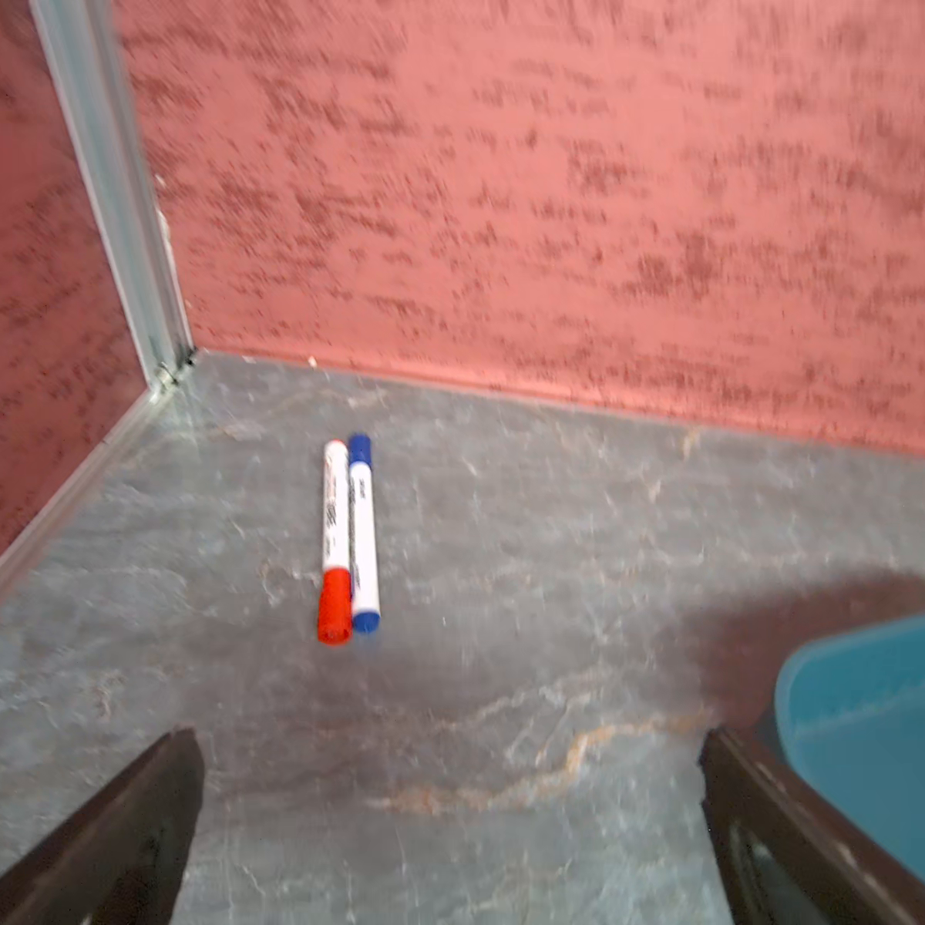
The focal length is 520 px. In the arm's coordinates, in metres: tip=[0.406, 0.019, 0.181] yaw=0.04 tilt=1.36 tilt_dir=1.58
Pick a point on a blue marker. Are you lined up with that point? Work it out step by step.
Blue marker: pixel (361, 537)
Where the gripper would land if it went straight down: below the image
Gap right in the image ≈ -0.034 m
Gap up in the image ≈ 0.173 m
Image right, in the arm's axes = (cos(yaw), sin(yaw)) = (cos(0.04), sin(0.04)) = (0.999, 0.040)
Image up, in the arm's axes = (-sin(yaw), cos(yaw)) = (-0.040, 0.999)
Move = gap right · image right + gap up · image up = -0.034 · (0.999, 0.040) + 0.173 · (-0.040, 0.999) = (-0.041, 0.171) m
Goal = tip + move = (0.406, 0.019) + (-0.041, 0.171) = (0.365, 0.190) m
Length of the move = √((-0.041)² + 0.171²) = 0.176 m
Lined up (within 0.02 m)? 0.176 ≥ 0.02, so no
